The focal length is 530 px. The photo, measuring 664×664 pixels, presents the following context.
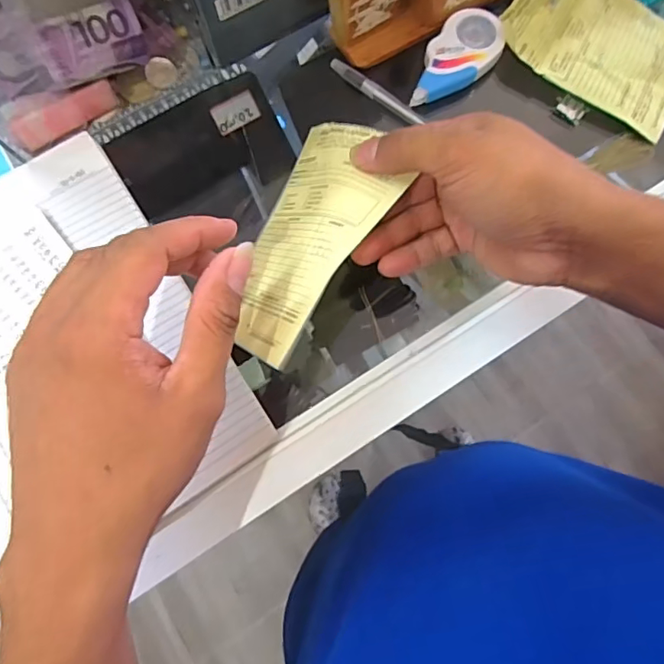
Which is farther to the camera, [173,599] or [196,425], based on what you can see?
[173,599]

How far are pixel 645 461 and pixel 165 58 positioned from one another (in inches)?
55.26

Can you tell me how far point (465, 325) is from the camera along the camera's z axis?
35.6 cm

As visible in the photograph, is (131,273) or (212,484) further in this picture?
(212,484)

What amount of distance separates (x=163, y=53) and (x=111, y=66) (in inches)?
2.22

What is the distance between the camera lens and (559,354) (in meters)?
1.301

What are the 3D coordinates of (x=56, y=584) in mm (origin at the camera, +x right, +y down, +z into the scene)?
(-101, 92, 212)

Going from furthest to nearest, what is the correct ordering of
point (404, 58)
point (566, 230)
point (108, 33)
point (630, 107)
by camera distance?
point (404, 58) → point (630, 107) → point (108, 33) → point (566, 230)

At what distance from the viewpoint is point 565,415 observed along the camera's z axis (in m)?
1.324

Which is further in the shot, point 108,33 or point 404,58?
point 404,58

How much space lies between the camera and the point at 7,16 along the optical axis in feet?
1.026

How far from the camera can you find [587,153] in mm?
609

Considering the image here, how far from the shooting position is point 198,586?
1.299 m

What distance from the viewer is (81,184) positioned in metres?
0.365

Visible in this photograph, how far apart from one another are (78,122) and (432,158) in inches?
9.94

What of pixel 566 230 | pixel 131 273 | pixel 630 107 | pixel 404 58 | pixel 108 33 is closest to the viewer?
pixel 131 273

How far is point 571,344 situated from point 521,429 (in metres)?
0.243

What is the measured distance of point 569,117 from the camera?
1.211 ft

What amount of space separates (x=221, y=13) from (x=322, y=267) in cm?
19.9

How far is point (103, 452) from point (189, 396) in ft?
0.116

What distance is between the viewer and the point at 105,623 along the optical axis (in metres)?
0.227

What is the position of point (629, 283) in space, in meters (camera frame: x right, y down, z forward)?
(0.142, -0.024, 0.247)

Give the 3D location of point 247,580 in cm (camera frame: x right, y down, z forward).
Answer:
(-19.3, 57.4, 131.9)
